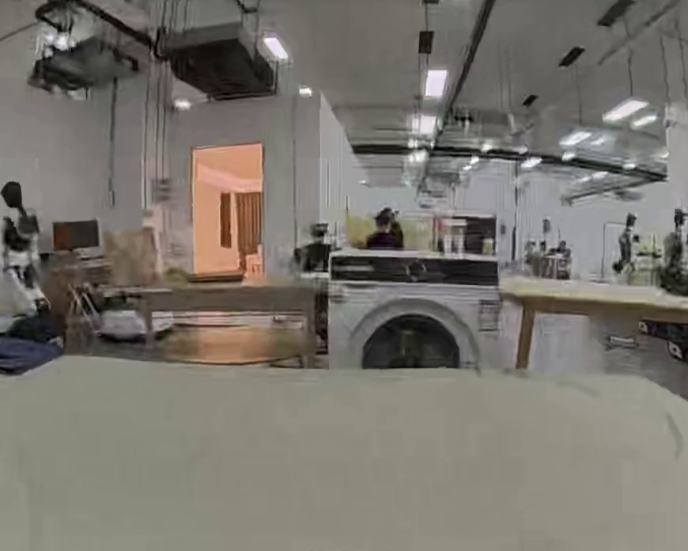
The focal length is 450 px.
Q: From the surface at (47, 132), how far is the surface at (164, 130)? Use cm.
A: 179 centimetres
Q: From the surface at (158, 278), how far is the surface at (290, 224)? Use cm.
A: 477 centimetres
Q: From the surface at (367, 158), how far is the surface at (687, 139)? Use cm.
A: 554 centimetres
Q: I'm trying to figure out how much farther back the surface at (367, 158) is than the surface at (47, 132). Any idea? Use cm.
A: 367 centimetres
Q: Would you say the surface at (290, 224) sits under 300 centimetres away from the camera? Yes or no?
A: no
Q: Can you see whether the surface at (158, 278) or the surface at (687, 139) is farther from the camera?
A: the surface at (687, 139)
